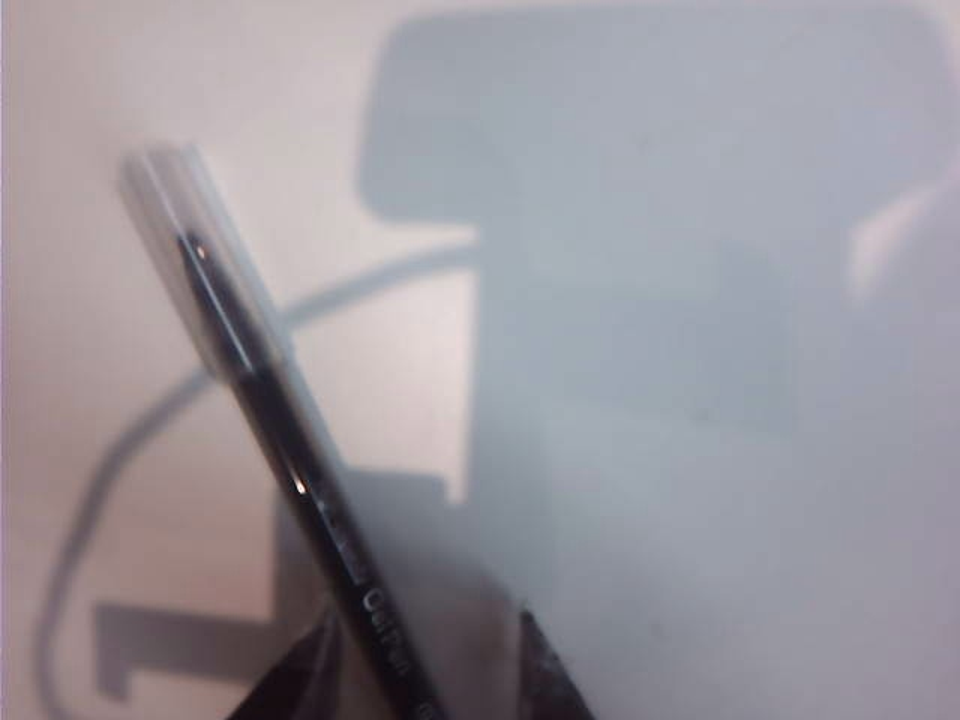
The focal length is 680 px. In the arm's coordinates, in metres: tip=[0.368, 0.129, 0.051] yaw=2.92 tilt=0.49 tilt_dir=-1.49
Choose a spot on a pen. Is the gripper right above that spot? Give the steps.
Pen: pixel (207, 273)
Where the gripper would land: (455, 569)
Error right in the image ≈ -0.042 m
Error up in the image ≈ 0.048 m
Image right, in the arm's axes = (cos(yaw), sin(yaw)) = (cos(2.92), sin(2.92)) = (-0.976, 0.220)
Image up, in the arm's axes = (-sin(yaw), cos(yaw)) = (-0.220, -0.976)
Move = error right · image right + error up · image up = -0.042 · (-0.976, 0.220) + 0.048 · (-0.220, -0.976) = (0.030, -0.056) m
New position = tip + move = (0.368, 0.129) + (0.030, -0.056) = (0.398, 0.073) m
Length of the move = √(0.030² + (-0.056)²) = 0.064 m
Lined up (within 0.02 m)? 0.064 ≥ 0.02, so no
